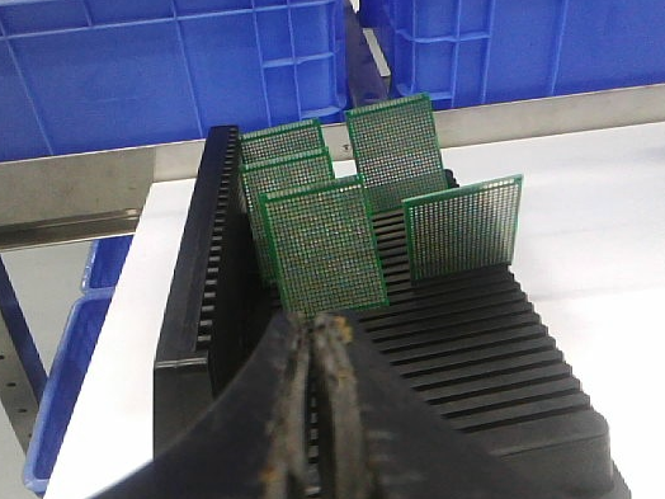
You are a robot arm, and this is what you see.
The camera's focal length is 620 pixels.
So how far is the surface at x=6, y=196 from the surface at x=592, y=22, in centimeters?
55.2

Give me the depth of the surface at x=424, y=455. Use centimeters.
7.3

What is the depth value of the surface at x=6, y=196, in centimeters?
57.2

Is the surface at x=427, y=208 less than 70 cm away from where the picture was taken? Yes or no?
Yes

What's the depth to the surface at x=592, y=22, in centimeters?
54.8

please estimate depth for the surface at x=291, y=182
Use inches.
15.5

